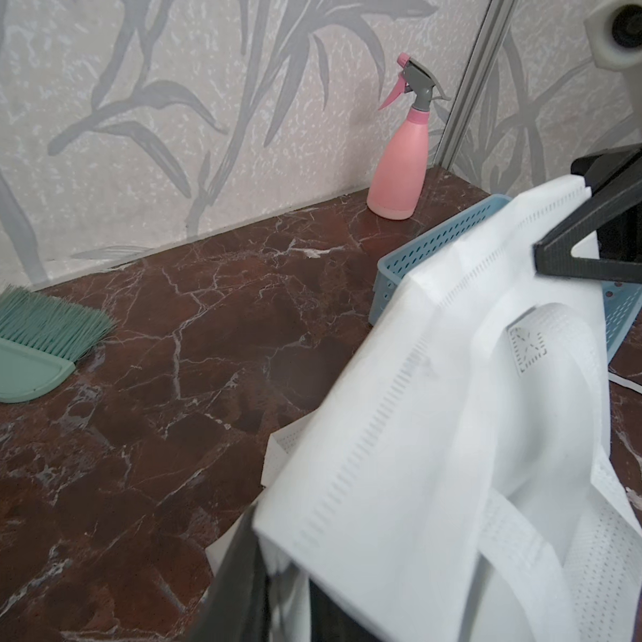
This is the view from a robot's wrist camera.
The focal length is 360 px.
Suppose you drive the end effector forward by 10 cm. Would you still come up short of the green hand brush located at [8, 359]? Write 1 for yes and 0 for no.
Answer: 1
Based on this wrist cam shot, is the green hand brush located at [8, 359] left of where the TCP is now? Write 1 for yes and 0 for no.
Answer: 1
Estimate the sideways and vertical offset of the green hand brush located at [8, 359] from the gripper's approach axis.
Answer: left 26.9 cm / down 10.0 cm
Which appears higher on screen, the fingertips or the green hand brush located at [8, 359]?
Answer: the green hand brush located at [8, 359]
